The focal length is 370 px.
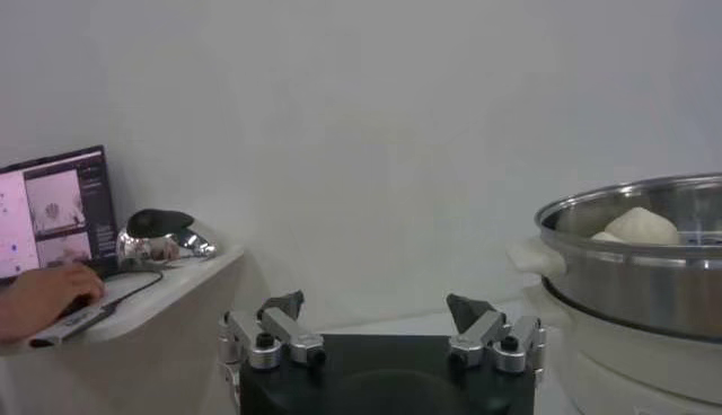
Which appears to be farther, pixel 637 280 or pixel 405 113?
pixel 405 113

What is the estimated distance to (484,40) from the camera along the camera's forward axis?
620 mm

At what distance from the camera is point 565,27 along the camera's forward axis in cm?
60.3

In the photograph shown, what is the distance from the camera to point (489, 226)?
26.25 inches

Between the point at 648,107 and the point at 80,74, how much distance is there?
1033 millimetres

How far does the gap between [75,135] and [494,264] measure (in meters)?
0.859

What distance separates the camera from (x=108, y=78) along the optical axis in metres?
0.711

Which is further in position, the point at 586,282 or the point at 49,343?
the point at 49,343

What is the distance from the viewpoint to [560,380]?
1.527 feet

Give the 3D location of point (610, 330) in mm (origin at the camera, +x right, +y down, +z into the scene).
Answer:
(218, 107, 323)

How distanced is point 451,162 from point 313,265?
12.72 inches

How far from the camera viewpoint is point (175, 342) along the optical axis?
79.0 cm

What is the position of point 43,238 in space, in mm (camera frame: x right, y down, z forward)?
(-644, 59, 740)

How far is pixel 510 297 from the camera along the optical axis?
67.9 cm

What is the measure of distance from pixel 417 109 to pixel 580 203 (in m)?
0.305

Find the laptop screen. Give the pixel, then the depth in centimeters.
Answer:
(55, 211), 73.3 centimeters

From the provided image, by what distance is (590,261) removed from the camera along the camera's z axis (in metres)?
0.321

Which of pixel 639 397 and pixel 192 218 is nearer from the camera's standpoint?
pixel 639 397
